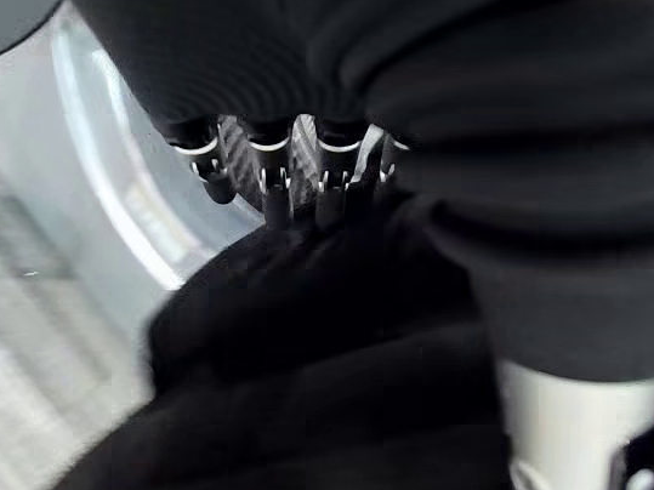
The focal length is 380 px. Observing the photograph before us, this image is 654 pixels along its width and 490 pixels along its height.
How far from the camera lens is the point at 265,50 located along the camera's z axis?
0.065 m

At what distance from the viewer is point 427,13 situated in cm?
4.8

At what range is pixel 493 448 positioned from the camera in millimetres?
84

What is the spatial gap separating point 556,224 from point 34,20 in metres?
0.409

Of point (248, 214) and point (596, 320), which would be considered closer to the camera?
point (596, 320)

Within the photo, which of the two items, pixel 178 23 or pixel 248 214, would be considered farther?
pixel 248 214

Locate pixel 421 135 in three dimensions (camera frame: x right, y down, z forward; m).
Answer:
(0.015, -0.017, 0.063)

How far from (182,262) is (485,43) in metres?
0.394

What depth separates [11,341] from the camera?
446 millimetres

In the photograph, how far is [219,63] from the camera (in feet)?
0.233

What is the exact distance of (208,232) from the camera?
1.259ft

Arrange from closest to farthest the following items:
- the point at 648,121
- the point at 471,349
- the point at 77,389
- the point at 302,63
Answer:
1. the point at 648,121
2. the point at 302,63
3. the point at 471,349
4. the point at 77,389

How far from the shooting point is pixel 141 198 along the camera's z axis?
392mm

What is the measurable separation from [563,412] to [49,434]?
0.561m

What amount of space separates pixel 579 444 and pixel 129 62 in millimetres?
112

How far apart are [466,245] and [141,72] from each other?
0.073m

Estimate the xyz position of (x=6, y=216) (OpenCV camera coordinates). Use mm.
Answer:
(-436, -38, 506)

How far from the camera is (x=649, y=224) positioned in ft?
0.160

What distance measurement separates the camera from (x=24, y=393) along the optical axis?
0.431 metres

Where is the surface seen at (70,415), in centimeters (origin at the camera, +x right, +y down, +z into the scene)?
(-32.2, 21.5, 45.2)

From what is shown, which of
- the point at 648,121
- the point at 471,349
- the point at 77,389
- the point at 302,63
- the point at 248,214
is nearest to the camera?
the point at 648,121

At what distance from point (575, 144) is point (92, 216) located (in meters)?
0.471
